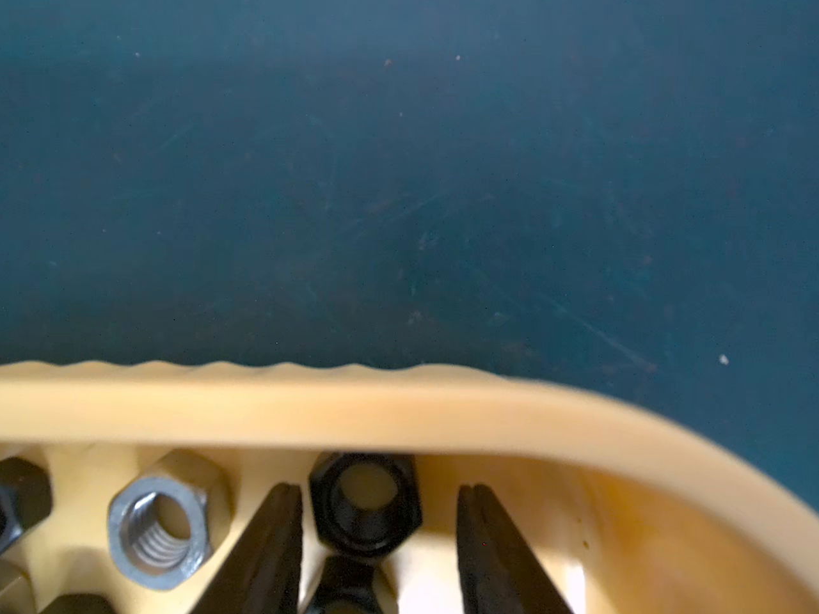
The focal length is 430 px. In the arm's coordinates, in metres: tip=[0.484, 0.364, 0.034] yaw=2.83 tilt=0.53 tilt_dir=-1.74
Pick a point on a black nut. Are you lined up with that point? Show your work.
Black nut: pixel (363, 507)
Going straight down, the gripper lands at: (374, 505)
Offset right in the image ≈ -0.003 m
Offset up in the image ≈ -0.001 m
Image right, in the arm's axes = (cos(yaw), sin(yaw)) = (cos(2.83), sin(2.83)) = (-0.952, 0.307)
Image up, in the arm's axes = (-sin(yaw), cos(yaw)) = (-0.307, -0.952)
Move = offset right × image right + offset up × image up = -0.003 × (-0.952, 0.307) + (-0.001) × (-0.307, -0.952) = (0.003, 0.000) m
New position = tip + move = (0.484, 0.364) + (0.003, 0.000) = (0.487, 0.364) m
Distance to move = √(0.003² + 0.000²) = 0.003 m
Lined up (within 0.02 m)? 0.003 < 0.02, so yes
